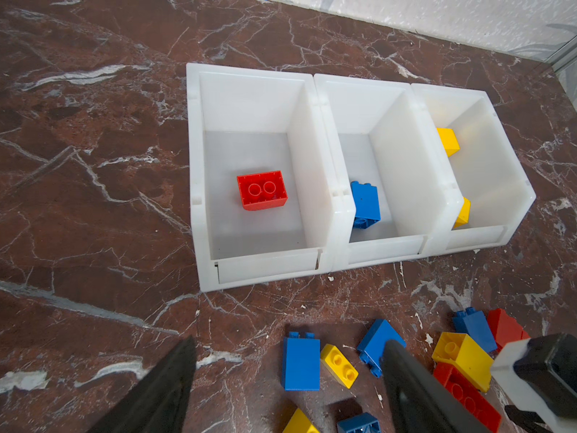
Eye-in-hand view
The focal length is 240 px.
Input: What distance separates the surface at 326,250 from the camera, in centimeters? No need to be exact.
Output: 22 cm.
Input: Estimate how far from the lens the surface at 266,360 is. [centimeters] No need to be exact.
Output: 22 cm.
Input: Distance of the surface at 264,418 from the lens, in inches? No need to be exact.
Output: 8 in.
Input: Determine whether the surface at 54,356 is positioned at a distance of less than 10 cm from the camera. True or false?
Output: False.
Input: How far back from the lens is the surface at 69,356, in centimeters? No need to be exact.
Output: 19 cm.
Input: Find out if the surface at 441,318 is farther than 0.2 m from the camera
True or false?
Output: True.
